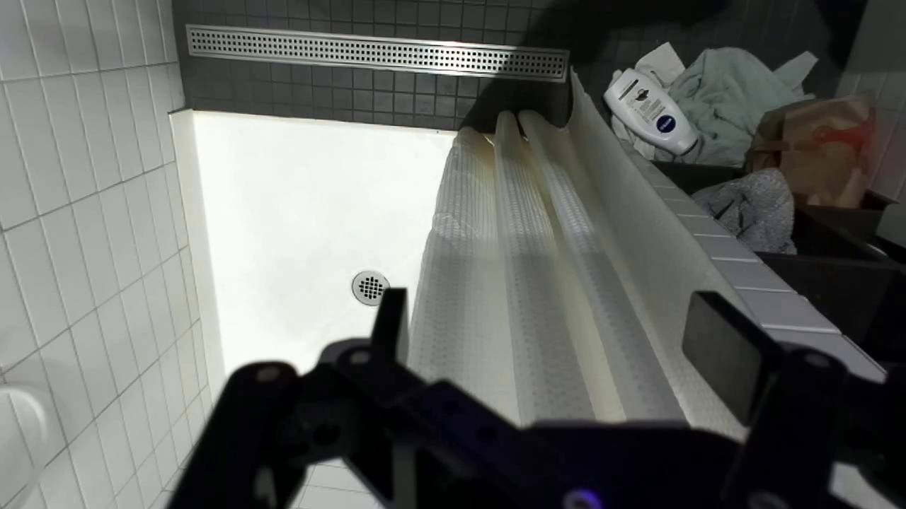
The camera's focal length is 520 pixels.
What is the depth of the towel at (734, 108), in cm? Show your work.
Actual size ~ 25.8 cm
Edges: (731, 165), (739, 49)
Size in the image = sqrt((739 - 731)**2 + (165 - 49)**2) = 116 px
Depth = focal length * actual size / size in the image = 520 * 25.8 / 116 = 115.7 cm
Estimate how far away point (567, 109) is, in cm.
124.4
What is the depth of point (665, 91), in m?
1.189
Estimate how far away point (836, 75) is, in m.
1.162
